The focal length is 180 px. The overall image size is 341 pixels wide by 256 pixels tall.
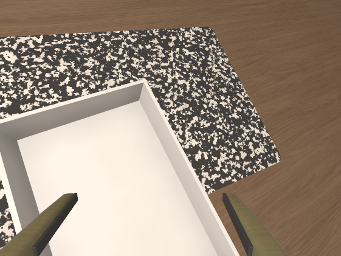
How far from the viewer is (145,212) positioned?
0.234m

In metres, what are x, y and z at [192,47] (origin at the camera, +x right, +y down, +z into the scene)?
(0.044, -0.164, 0.367)

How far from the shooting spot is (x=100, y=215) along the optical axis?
21.9 centimetres

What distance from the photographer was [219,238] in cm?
21.6

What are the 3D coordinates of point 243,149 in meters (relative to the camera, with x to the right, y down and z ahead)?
(0.124, 0.037, 0.314)

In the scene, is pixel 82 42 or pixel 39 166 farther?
pixel 82 42

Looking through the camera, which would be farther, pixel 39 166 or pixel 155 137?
pixel 155 137

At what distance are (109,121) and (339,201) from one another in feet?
1.378

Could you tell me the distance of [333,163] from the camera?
1.186ft

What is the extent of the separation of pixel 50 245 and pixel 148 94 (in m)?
0.205

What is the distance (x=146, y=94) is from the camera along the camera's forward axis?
0.823 feet

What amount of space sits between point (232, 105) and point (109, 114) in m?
0.223

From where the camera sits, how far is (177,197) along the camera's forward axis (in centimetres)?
25.2

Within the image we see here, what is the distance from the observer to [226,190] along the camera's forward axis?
10.99 inches

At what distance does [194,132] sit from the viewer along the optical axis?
0.299 metres

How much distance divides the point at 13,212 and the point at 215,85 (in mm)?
332

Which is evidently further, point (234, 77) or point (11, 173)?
point (234, 77)

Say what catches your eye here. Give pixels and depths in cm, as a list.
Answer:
- bin (113, 184): 23.5 cm
